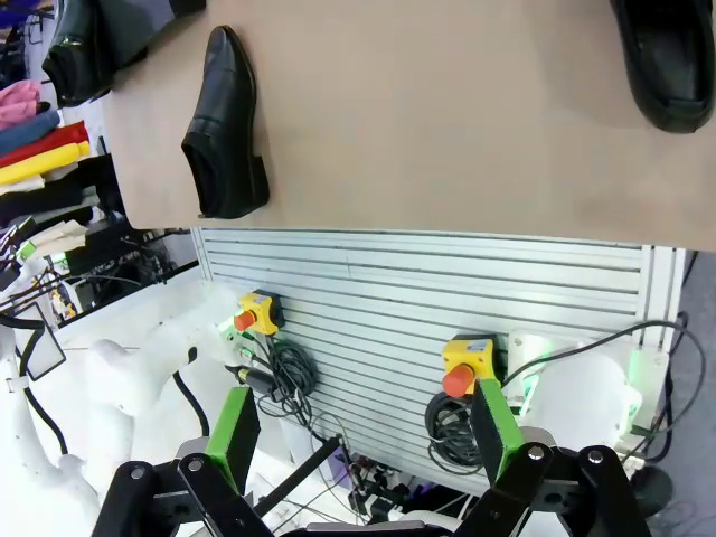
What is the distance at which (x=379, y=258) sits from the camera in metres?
0.671

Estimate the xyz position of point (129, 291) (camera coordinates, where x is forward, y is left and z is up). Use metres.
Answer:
(3.260, 2.076, -0.136)

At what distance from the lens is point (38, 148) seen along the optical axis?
4.537 ft

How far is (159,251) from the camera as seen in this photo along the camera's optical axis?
10.293 feet

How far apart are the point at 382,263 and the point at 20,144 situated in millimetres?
1782

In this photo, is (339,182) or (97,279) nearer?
(339,182)

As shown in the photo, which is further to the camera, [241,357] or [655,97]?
[241,357]

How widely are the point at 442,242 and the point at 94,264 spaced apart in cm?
302.0

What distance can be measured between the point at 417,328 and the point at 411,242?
0.506 ft

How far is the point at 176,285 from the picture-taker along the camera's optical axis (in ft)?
3.923

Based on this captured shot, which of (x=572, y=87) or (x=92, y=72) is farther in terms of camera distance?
(x=92, y=72)

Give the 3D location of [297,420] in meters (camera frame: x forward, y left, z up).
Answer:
(1.041, 0.169, -0.388)

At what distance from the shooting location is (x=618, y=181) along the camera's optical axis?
0.301 m

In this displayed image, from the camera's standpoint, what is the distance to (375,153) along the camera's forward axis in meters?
0.440

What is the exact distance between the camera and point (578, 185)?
32.5 cm

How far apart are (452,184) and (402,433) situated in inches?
23.33

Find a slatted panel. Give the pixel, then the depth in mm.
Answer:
(425, 303), 650 mm

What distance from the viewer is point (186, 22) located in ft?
1.748
